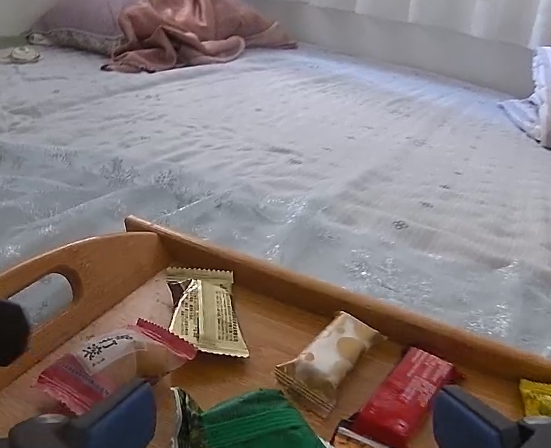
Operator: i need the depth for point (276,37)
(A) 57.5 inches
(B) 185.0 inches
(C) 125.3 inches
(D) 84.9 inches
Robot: A
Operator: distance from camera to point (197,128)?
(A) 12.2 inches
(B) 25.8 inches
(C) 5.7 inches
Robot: B
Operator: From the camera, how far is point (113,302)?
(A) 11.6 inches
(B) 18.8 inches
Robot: A
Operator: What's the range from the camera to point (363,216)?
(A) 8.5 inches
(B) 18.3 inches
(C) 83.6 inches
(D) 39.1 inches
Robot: B
